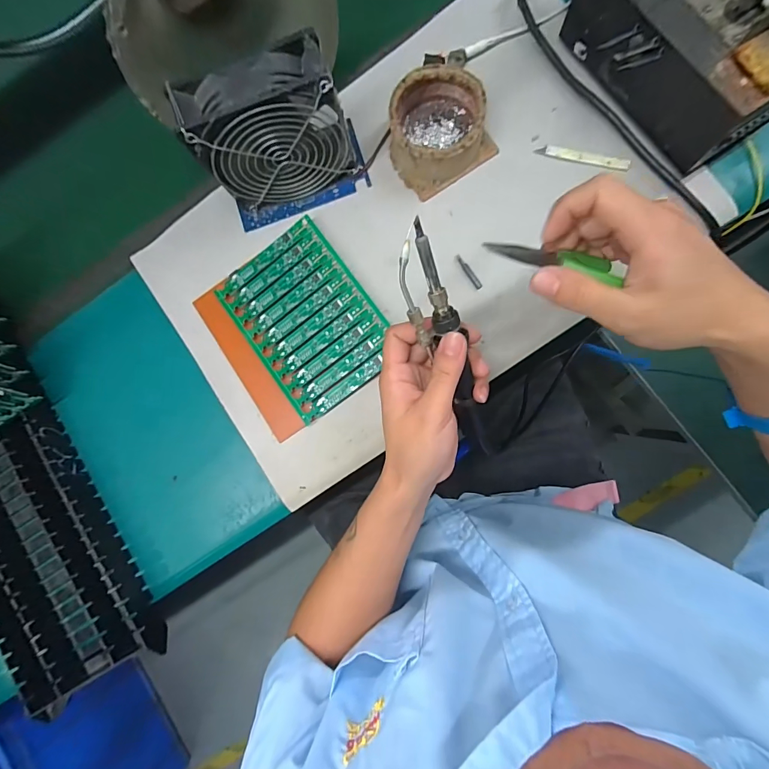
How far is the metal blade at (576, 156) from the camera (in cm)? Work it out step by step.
Edges: (536, 149), (630, 167)
Real size ≈ 8.9 cm
Size in pixels = sqrt((630 - 536)^2 + (167 - 149)^2) = 96 px
Focal length ≈ 390 px
Distance from the camera = focal length * real size / size in pixels = 390 * 8.9 / 96 = 36.2 cm
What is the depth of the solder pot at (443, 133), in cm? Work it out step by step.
Edges: (426, 65), (426, 201)
Real size ≈ 12.4 cm
Size in pixels = 201 - 65 = 136 px
Distance from the camera = focal length * real size / size in pixels = 390 * 12.4 / 136 = 35.6 cm
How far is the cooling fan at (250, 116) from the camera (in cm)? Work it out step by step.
Edges: (180, 137), (331, 74)
Real size ≈ 14.0 cm
Size in pixels = sqrt((331 - 180)^2 + (137 - 74)^2) = 164 px
Distance from the camera = focal length * real size / size in pixels = 390 * 14.0 / 164 = 33.3 cm
